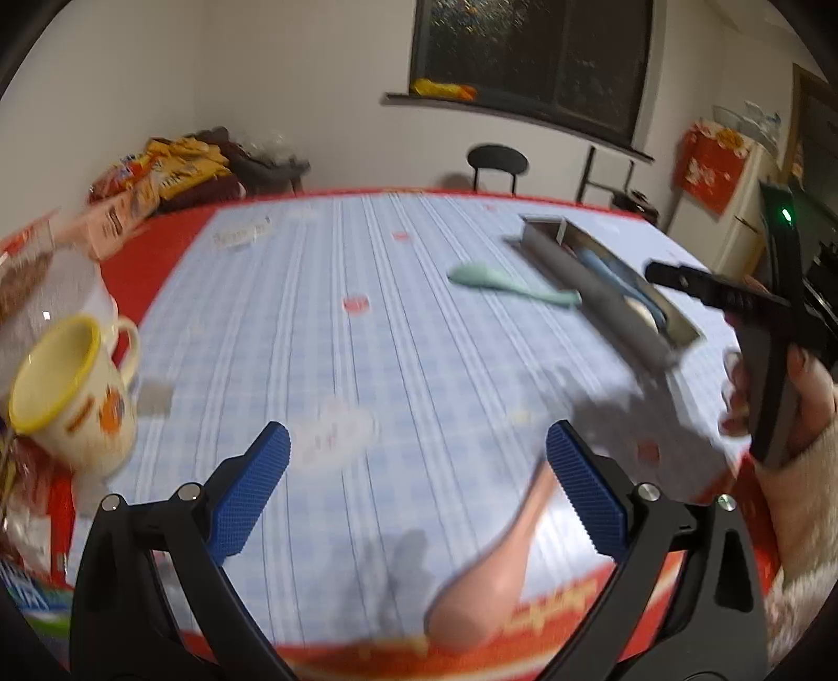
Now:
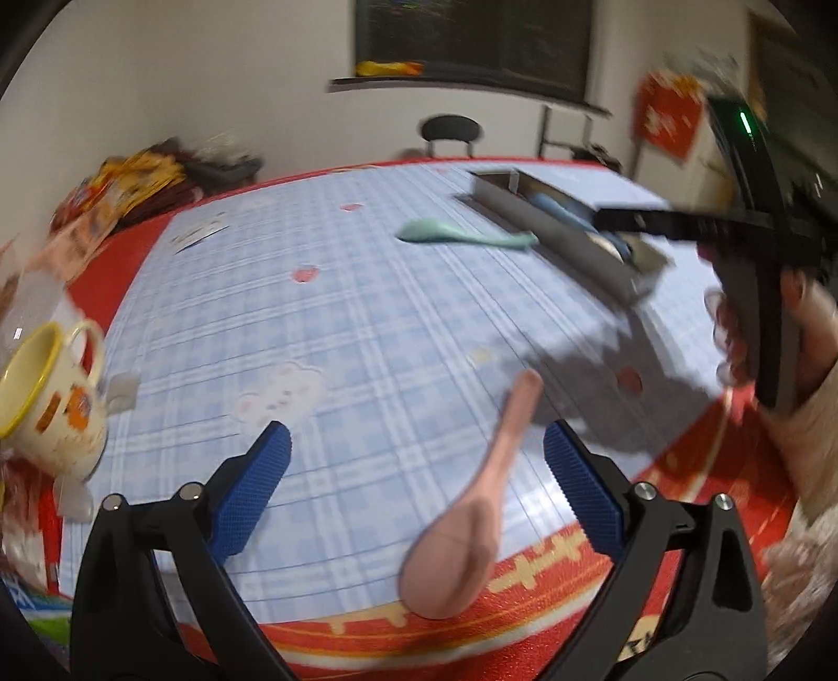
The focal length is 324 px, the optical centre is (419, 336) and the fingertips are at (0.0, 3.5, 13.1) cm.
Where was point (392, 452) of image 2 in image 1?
[433, 501]
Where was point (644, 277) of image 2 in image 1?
[676, 349]
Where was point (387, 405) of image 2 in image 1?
[431, 454]
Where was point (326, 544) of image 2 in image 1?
[364, 580]
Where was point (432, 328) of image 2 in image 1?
[478, 381]
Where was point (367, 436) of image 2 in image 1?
[411, 482]
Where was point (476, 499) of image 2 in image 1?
[505, 548]
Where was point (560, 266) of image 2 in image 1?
[600, 330]
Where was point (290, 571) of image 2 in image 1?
[326, 602]
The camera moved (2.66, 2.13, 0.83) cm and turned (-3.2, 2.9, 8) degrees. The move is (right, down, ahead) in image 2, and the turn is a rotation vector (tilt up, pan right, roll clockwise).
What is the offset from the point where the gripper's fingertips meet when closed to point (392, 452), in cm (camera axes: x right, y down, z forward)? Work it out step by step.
In image 1: (433, 501)
Lens distortion: too large to triangulate
Depth by eye ~ 16.9 cm
Right of the camera ~ -1.5 cm
Down from the camera ~ 6.4 cm
From the fingertips = (right, down, depth) - fingertips = (-1.5, 6.4, 16.9) - (0.0, 3.5, 13.1) = (-1.5, 2.9, 3.8) cm
Between the fingers? no
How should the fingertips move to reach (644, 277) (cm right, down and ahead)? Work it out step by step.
In image 1: (676, 349)
Lens distortion: too large to triangulate
Depth by eye ~ 25.0 cm
Right of the camera ~ 21.5 cm
Down from the camera ~ -5.6 cm
From the fingertips = (right, down, depth) - fingertips = (21.5, -5.6, 25.0) - (0.0, 3.5, 13.1) = (21.5, -9.1, 11.9) cm
Between the fingers? no
